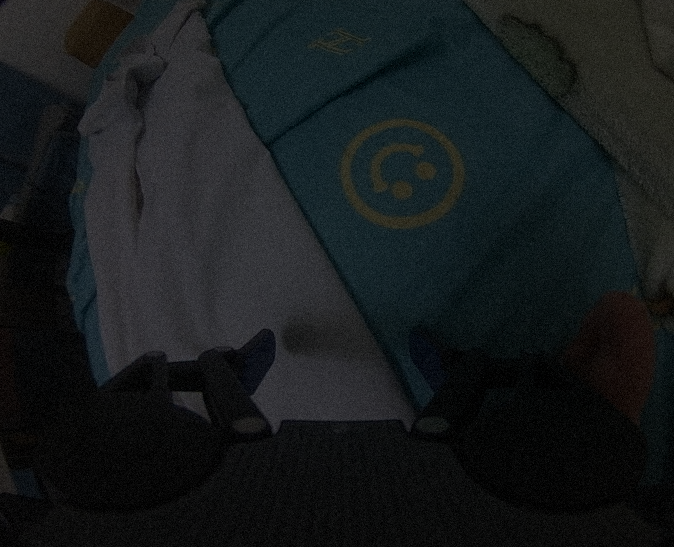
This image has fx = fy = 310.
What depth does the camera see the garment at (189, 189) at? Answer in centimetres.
20.9 cm
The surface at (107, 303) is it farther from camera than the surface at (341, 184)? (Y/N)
Y
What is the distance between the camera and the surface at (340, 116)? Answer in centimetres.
20.2 cm
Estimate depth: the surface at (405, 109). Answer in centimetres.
18.9 cm
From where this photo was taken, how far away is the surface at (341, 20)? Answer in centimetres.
23.9 cm
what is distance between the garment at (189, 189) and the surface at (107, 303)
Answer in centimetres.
16.7 cm
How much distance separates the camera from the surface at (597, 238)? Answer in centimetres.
13.4 cm
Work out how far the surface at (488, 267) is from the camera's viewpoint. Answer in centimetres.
15.3 cm
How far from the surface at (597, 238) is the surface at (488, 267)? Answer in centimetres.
7.2 cm
